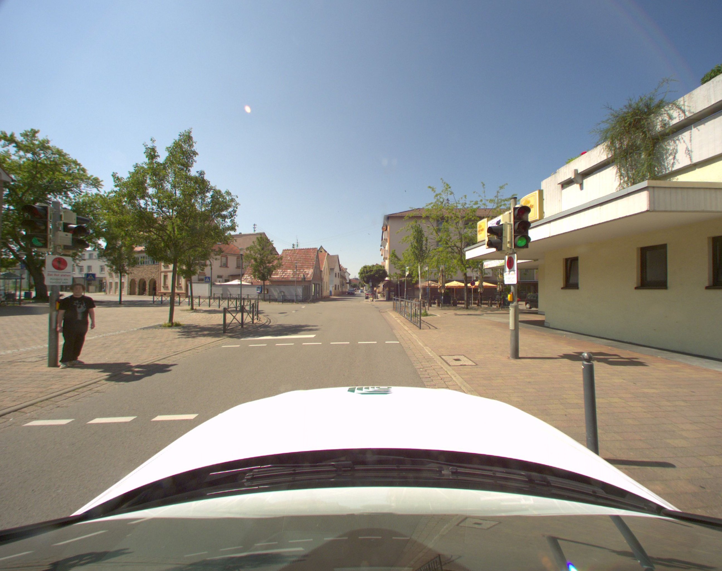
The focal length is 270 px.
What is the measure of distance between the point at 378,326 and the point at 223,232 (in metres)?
7.46

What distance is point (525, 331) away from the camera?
27.6ft

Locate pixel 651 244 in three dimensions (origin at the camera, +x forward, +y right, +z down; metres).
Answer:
(6.32, 6.69, -0.92)

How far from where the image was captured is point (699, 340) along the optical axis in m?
5.44

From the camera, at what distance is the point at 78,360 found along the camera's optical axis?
18.3 ft

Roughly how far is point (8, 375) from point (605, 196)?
11.5 meters

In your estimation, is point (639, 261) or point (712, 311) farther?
point (639, 261)

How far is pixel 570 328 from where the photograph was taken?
8.66 metres

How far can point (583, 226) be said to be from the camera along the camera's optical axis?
18.9 feet

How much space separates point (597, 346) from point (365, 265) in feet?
107

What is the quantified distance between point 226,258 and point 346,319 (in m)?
38.6

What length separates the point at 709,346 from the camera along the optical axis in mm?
5283

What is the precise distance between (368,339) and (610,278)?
6.80 m

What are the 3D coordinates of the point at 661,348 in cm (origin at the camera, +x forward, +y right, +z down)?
(589, 644, 140)

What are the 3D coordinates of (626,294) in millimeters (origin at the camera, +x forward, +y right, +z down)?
(6914, 6655, 256)

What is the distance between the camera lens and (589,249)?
798 centimetres

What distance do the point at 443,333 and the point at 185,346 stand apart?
24.6 feet

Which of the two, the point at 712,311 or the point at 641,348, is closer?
the point at 712,311

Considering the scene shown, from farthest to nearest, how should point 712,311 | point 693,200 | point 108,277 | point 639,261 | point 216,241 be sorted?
1. point 108,277
2. point 216,241
3. point 639,261
4. point 712,311
5. point 693,200

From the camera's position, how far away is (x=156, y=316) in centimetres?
1536

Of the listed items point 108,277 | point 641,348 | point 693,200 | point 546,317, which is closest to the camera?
point 693,200

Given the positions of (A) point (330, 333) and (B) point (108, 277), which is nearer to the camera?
(A) point (330, 333)

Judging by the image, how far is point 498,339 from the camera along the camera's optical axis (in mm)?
7308
